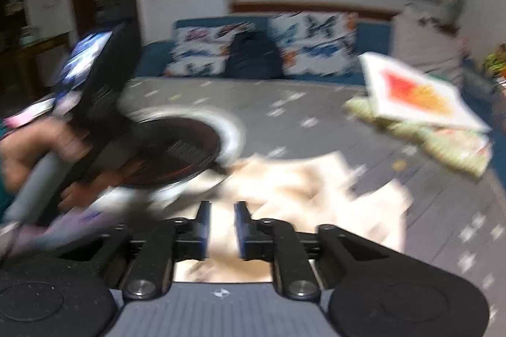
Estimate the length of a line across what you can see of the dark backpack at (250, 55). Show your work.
Actual size ≈ 32.1 cm
Edges: (229, 55), (281, 55)
Size in the image = 281 - 229 = 52 px
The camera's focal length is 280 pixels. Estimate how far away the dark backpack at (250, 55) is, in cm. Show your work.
Distance from the camera = focal length × actual size / size in the image = 280 × 32.1 / 52 = 172.8 cm
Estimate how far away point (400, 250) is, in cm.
23.1
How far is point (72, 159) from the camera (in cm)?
19.1
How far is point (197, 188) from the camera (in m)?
0.357
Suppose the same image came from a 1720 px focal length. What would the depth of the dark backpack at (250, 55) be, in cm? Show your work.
Distance from the camera = focal length × actual size / size in the image = 1720 × 32.1 / 52 = 1061.8 cm
